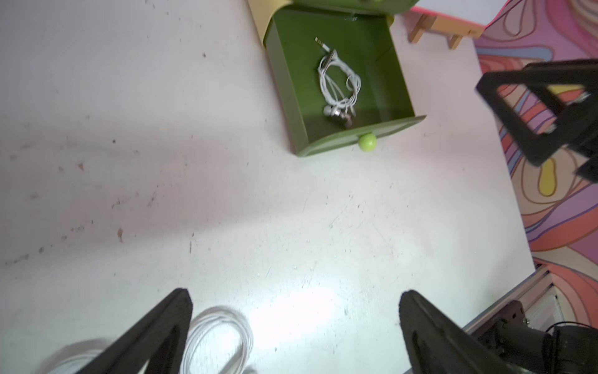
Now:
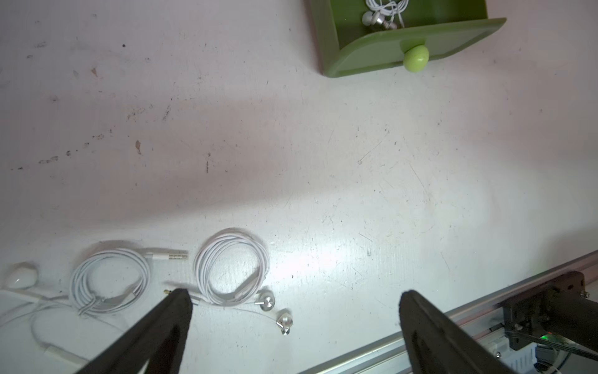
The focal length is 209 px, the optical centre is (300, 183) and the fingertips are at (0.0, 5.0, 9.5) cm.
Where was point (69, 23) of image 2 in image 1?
[60, 124]
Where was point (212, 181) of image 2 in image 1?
[195, 261]
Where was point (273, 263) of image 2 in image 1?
[257, 339]
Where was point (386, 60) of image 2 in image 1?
[345, 141]
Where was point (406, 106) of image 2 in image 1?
[364, 175]
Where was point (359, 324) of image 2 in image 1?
out of view
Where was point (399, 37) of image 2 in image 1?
[353, 133]
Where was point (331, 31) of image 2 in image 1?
[300, 125]
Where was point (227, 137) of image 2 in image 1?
[210, 216]
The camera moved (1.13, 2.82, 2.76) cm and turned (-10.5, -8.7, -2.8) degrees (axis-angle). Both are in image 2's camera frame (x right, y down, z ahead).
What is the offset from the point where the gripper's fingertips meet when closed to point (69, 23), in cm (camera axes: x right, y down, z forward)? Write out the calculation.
In image 1: (60, 124)
Lens distortion: small, but non-square pixels can throw off triangulation
Depth by eye: about 16.4 cm
Right of the camera: about -18.2 cm
Down from the camera: about -11.7 cm
From the fingertips = (right, down, depth) - fingertips = (-18.2, -11.7, 16.4) - (0.0, 5.0, 9.5) = (-18.2, -16.7, 6.9) cm
If I closed now, would that point be between the fingertips? no
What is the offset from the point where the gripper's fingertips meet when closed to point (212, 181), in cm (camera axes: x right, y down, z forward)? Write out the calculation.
In image 1: (195, 261)
Lens distortion: small, but non-square pixels can throw off triangulation
Depth by eye: about 19.5 cm
Right of the camera = (x - centre x) * depth / focal length = (212 - 300) * 19.5 / 209 = -8.2 cm
Down from the camera = (y - centre y) * depth / focal length = (181 - 183) * 19.5 / 209 = -0.2 cm
From the fingertips = (right, down, depth) - fingertips = (-8.2, -0.2, 19.5) - (0.0, 5.0, 9.5) = (-8.2, -5.2, 10.0) cm
If I closed now, would that point be between the fingertips? no
